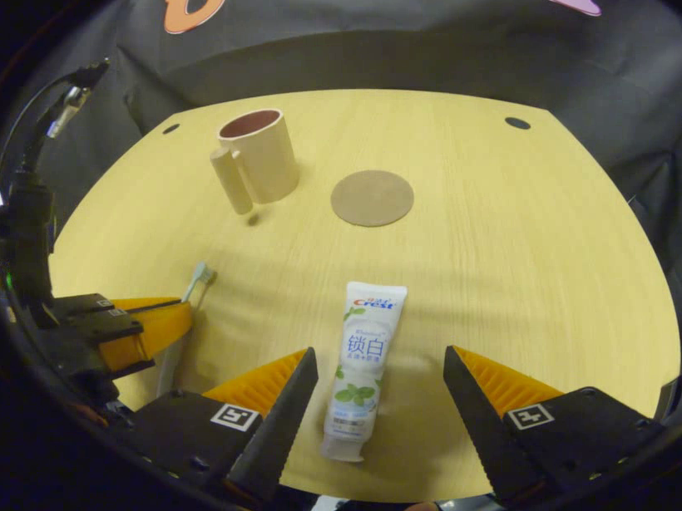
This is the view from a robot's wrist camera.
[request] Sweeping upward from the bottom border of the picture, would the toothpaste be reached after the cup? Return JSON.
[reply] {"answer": "no"}
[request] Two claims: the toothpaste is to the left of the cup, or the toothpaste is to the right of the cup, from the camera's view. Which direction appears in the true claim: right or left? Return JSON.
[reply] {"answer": "right"}
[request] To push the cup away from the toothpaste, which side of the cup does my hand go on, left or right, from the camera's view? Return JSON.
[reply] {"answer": "right"}
